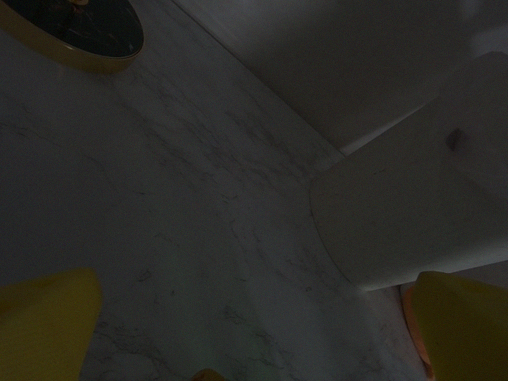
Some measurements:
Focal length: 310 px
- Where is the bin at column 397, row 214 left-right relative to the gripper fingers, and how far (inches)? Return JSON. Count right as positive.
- {"right_in": 7.2}
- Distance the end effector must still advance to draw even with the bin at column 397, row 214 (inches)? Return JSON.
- {"value_in": 10.6}
